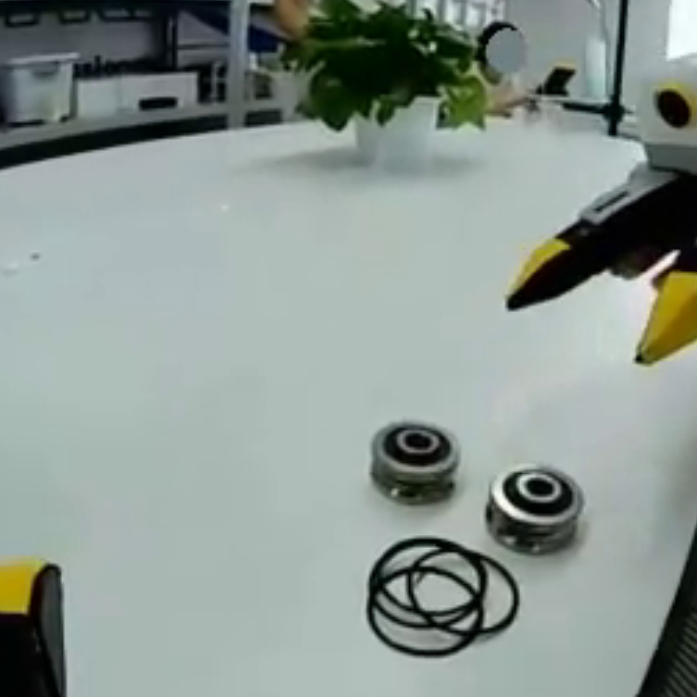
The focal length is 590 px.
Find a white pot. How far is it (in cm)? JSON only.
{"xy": [395, 143], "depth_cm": 94.2}
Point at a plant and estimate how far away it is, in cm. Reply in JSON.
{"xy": [376, 59], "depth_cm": 86.7}
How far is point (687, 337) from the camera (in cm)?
25.1
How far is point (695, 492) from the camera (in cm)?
27.1
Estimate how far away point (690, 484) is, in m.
0.277
